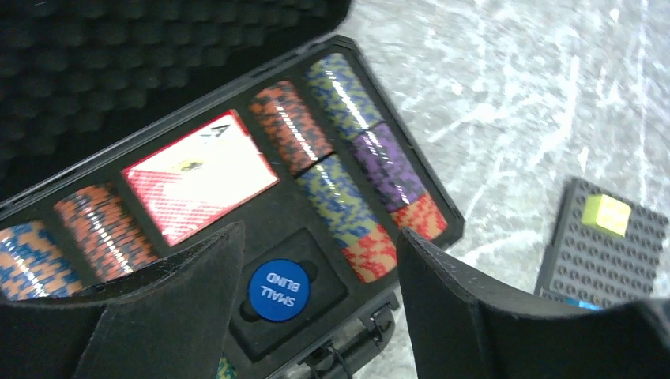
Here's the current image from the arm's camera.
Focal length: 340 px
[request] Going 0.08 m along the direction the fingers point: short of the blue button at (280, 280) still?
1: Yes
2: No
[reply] 2: No
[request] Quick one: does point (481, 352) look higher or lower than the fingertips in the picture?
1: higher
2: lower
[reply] 2: lower
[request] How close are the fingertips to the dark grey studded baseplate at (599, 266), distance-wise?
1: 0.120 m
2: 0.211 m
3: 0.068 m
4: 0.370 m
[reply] 4: 0.370 m
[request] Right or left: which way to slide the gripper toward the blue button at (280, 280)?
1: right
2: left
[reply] 2: left
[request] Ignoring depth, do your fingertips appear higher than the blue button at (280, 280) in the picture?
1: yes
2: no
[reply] 1: yes
